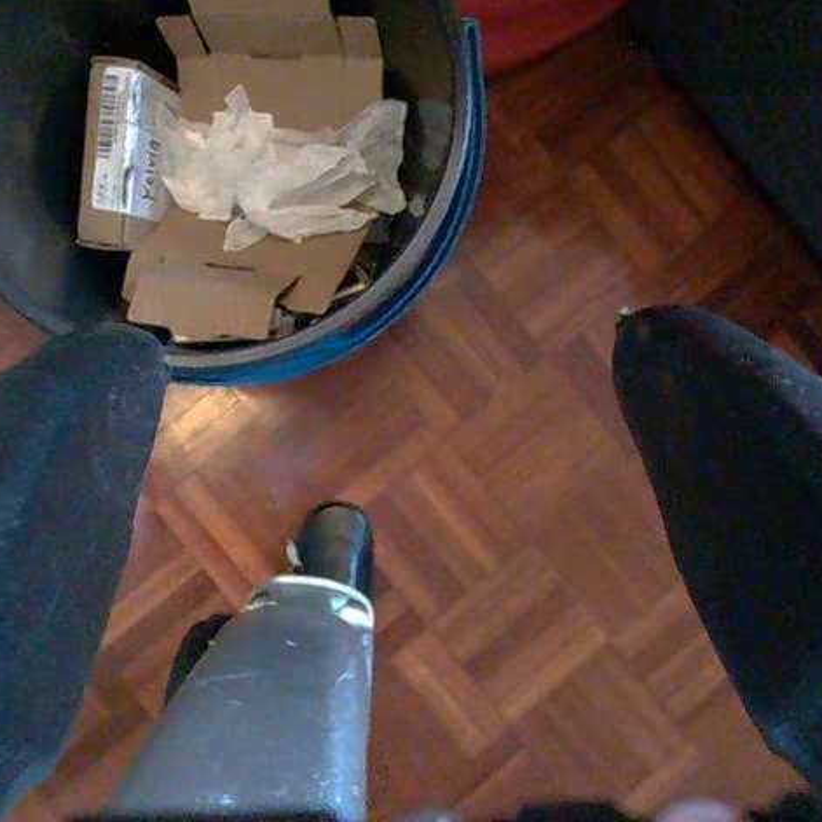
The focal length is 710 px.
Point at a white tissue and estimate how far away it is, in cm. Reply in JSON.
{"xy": [283, 184], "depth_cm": 47.3}
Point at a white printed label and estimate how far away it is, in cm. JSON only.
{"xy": [137, 105], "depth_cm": 47.8}
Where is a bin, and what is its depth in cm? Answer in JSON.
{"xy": [0, 54], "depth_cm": 40.7}
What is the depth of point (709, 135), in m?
0.655
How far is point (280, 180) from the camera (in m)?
0.474
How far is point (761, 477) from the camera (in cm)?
6.9
